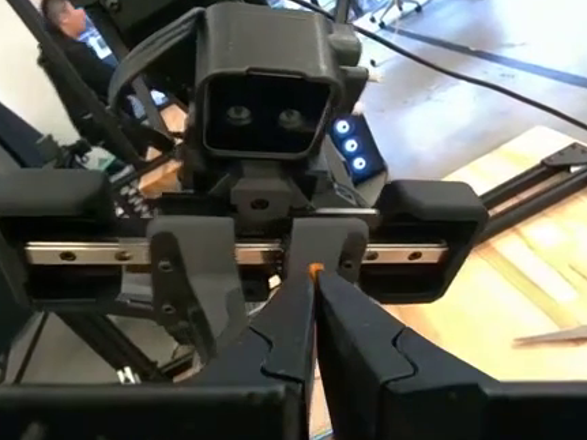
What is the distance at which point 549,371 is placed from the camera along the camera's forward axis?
1.552 feet

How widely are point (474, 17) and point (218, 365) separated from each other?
4.400 meters

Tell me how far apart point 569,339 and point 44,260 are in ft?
1.714

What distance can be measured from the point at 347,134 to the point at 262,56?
7.464 ft

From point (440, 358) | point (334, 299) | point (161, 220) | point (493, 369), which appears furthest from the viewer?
point (493, 369)

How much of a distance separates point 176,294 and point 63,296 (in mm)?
53

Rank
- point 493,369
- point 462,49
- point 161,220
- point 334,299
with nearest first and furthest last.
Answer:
point 334,299 → point 161,220 → point 493,369 → point 462,49

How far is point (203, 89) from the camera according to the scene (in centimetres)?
13.9

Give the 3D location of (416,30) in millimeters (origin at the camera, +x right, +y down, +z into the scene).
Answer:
(1155, -1792, 4215)

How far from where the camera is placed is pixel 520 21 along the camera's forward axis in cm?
329.0

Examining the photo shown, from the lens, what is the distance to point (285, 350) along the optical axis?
0.067 m

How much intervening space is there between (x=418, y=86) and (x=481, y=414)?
136.91 inches

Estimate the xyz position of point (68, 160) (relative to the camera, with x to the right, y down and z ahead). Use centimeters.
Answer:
(-89.2, -23.8, 172.4)

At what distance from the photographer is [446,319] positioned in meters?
0.580

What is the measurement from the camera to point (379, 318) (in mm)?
79

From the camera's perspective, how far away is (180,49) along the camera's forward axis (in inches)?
6.94

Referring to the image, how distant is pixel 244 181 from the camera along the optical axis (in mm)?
163

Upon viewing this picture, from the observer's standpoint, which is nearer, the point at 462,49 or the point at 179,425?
the point at 179,425

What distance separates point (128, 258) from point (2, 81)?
187.69 inches

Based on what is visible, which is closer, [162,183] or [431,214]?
[431,214]

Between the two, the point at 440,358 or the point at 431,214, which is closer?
the point at 440,358

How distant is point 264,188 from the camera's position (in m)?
0.163

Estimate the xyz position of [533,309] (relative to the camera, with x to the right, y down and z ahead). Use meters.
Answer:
(0.285, 0.107, 0.535)
